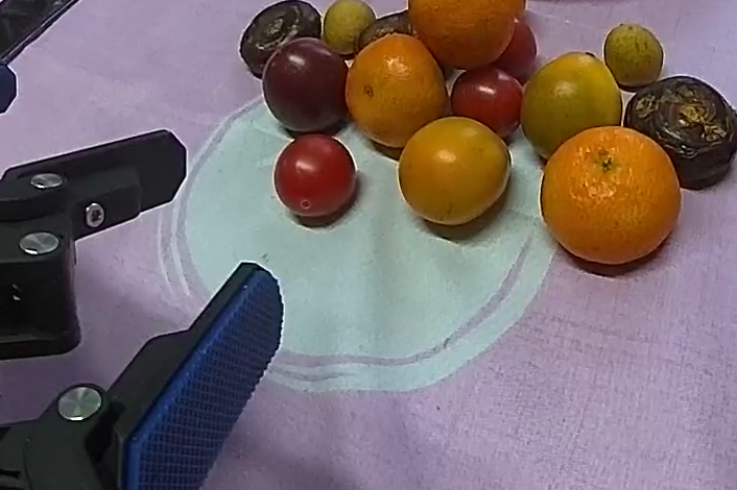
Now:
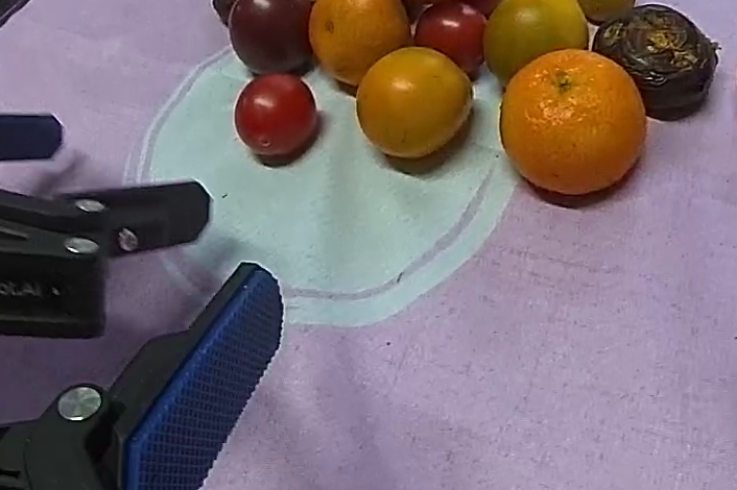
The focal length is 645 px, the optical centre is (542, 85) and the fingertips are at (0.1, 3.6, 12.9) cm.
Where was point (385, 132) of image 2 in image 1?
[429, 203]
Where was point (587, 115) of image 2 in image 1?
[629, 195]
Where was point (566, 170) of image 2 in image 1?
[607, 245]
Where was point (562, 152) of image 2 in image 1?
[605, 229]
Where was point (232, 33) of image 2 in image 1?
[265, 88]
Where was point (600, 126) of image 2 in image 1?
[641, 205]
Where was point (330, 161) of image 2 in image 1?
[371, 225]
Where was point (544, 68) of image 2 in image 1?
[586, 146]
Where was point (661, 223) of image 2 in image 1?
[691, 293]
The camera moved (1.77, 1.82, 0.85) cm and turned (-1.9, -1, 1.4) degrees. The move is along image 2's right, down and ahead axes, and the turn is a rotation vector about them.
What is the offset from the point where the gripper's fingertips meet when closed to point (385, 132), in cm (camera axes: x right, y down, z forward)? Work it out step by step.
Match in image 1: (429, 203)
Lens distortion: small
With the camera's turn undone = (429, 203) rotated by (1.9, 1, -1.4) degrees = (444, 183)
Parallax in x = 444 − 385 = 59 px
Pixels from centre = 444 − 542 = -98 px
Depth = (focal length × move right − pixels from centre × move ahead) ÷ parallax = (645 × 1.77 − (-98) × 0.85) ÷ 59 = (1141.65 − (-83.3)) ÷ 59 = 1224.95 ÷ 59 = 20.8 cm
Right of the camera ≈ -5.2 cm
Down from the camera ≈ 1.6 cm
From the fingertips = (right, down, depth) − fingertips = (-5.2, 1.6, 20.8) − (0.1, 3.6, 12.9) = (-5.3, -2.0, 7.9) cm
Would closing now pinch that exact spot? no
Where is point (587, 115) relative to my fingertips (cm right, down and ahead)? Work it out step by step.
Match in image 1: (629, 195)
Lens distortion: small
With the camera's turn undone = (629, 195) rotated by (1.9, 1, -1.4) degrees = (642, 171)
Parallax in y = 171 − 115 = 56 px
Pixels from centre = 171 − 85 = 86 px
Depth = (focal length × move down − pixels from centre × move ahead) ÷ parallax = (645 × 1.82 − 86 × 0.85) ÷ 56 = (1173.9 − 73.1) ÷ 56 = 1100.8 ÷ 56 = 19.7 cm
Right of the camera = (x − centre x) × depth ÷ focal length = (587 − 542) × 19.7 ÷ 645 = 1.4 cm
Down from the camera = (y − centre y) × depth ÷ focal length = (115 − 85) × 19.7 ÷ 645 = 0.9 cm
From the fingertips = (right, down, depth) − fingertips = (1.4, 0.9, 19.7) − (0.1, 3.6, 12.9) = (1.3, -2.7, 6.8) cm
Would closing now pinch that exact spot? no
